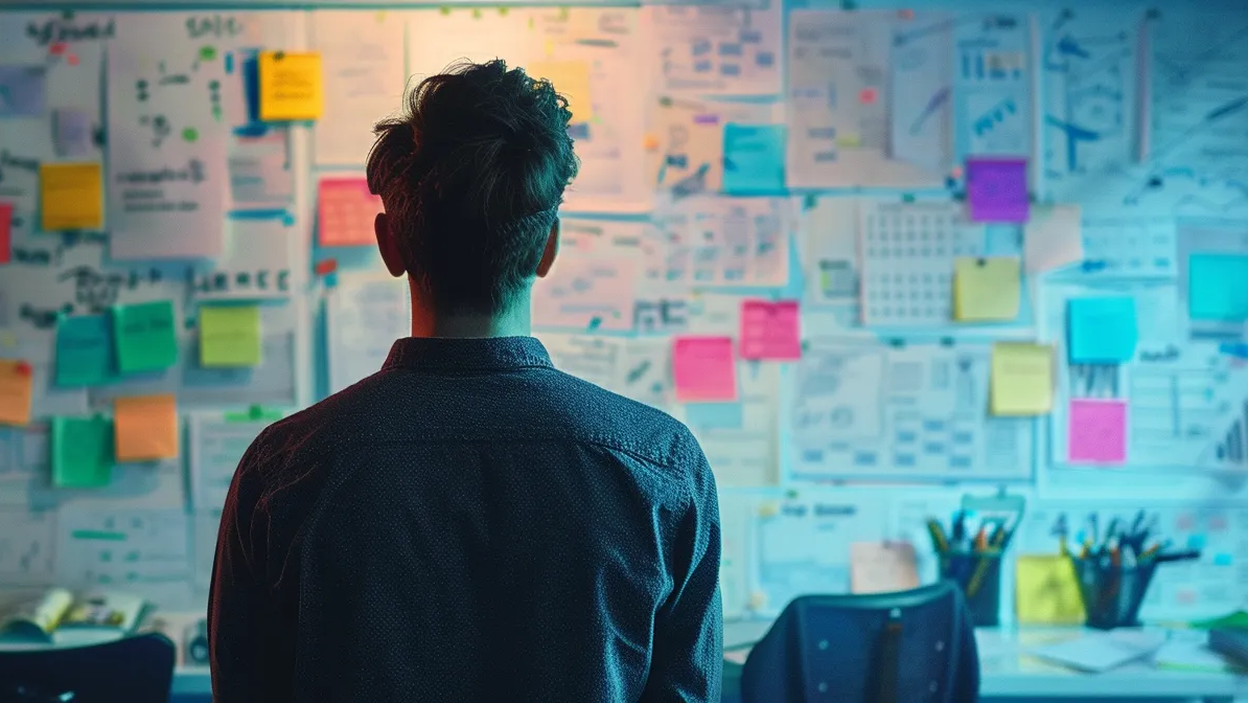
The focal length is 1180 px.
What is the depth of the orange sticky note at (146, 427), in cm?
254.1
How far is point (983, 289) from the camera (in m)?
2.545
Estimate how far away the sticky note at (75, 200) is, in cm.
252.0
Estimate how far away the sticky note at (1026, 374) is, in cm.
255.3
